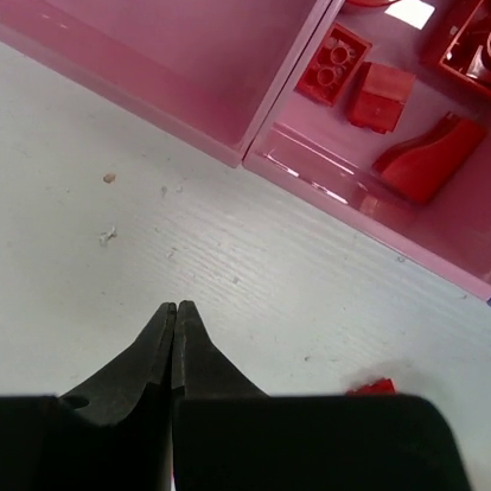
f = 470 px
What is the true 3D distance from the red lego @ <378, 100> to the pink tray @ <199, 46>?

6.9 cm

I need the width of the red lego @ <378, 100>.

1.7 cm

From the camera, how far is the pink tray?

17.7 cm

